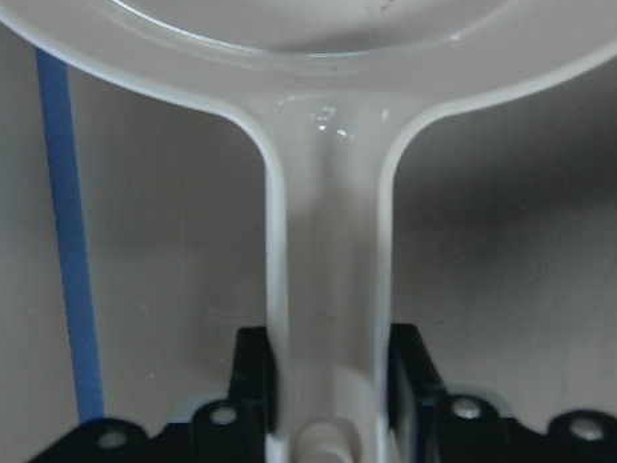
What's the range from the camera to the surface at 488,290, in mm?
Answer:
I'd say 244 mm.
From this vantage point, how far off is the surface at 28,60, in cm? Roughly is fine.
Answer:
That's 20 cm.
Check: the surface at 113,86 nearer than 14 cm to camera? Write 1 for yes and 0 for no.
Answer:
0
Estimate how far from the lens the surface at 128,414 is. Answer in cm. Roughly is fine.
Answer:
Approximately 24 cm.
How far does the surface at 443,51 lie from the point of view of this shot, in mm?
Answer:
Roughly 202 mm from the viewpoint.
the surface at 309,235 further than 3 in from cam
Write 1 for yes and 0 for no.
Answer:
1
